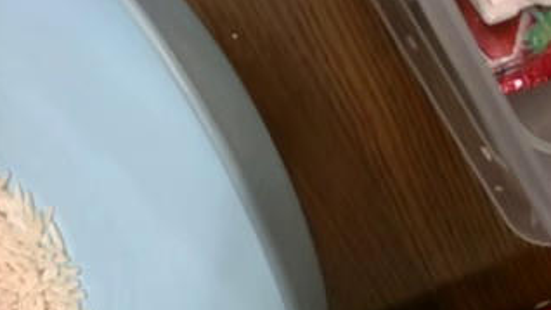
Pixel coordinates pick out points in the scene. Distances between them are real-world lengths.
Query: How far are the point at (409, 64) and the point at (359, 23) from each other? Roughly is fine. Don't use digits.
Result: one inch
Query: Now find how far the point at (413, 198) is from the point at (207, 2). Roughly is fine. Don't use digits.
Result: four inches
Query: Tell me if the point at (413, 198) is beyond 5 inches from the camera.
Result: yep
Query: what is distance of the point at (207, 2) to the camera
Roughly is fine. Don't use digits.
Result: eight inches
Query: From the point at (352, 224), how far is the point at (484, 215)? Roughly is fine. Don't use digits.
Result: two inches
